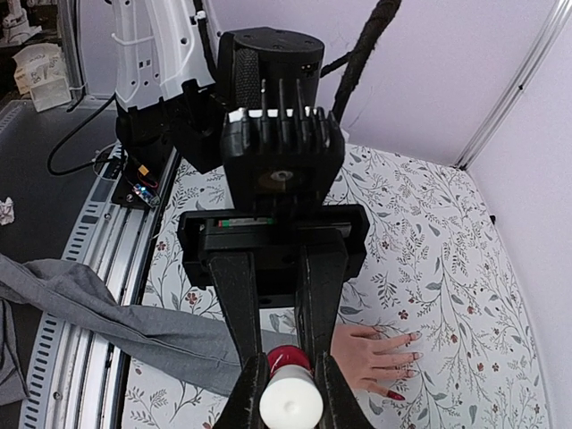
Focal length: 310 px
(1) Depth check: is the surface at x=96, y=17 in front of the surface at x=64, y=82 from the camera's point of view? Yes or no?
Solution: yes
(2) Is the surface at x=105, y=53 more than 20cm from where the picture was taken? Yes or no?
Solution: yes
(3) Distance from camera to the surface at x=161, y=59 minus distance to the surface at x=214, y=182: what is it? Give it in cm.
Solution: -28.2cm
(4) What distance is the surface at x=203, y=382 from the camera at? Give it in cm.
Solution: 30.2cm
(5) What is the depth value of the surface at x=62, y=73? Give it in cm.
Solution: 51.8cm
